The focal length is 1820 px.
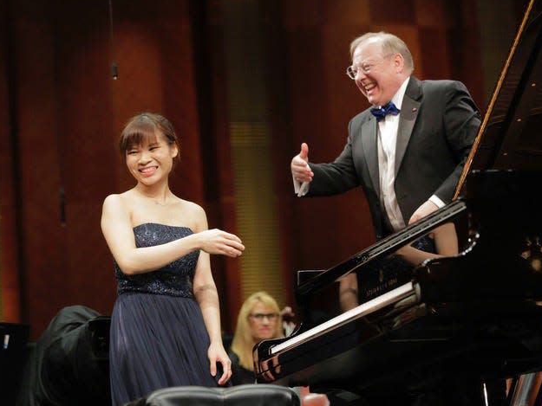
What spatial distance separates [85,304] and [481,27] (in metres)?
3.43

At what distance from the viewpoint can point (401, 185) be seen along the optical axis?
7.02 meters

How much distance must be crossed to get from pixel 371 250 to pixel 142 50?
6.88 meters

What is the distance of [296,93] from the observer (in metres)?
12.5

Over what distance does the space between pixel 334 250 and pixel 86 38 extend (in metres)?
2.21

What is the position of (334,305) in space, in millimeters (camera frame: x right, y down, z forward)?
(204, 330, 5859)

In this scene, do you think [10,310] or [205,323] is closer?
[205,323]

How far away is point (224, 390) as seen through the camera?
12.9 feet

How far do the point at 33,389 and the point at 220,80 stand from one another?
511 centimetres

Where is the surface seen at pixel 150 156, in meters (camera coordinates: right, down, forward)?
(-0.39, -0.15, 5.90)

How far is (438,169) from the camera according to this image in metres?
6.98

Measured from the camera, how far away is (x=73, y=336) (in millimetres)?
7204

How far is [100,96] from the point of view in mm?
11993

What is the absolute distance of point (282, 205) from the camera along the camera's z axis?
40.7ft

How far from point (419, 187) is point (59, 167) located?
208 inches

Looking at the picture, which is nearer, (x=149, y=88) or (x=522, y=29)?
(x=522, y=29)

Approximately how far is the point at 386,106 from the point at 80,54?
194 inches

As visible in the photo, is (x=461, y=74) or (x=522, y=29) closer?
(x=522, y=29)

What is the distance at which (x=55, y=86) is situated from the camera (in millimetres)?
11907

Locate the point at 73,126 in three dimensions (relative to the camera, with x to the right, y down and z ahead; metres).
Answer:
(-1.30, -0.50, 11.91)

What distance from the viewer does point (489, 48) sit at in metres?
12.7
